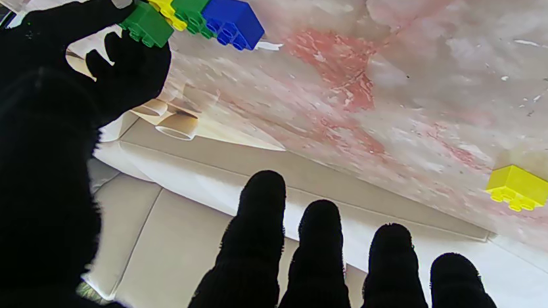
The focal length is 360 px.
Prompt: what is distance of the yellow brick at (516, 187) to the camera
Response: It's 26.8 cm away.

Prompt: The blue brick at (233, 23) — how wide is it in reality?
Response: Close to 4.5 cm.

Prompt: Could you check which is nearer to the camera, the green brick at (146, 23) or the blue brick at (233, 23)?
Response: That's the blue brick.

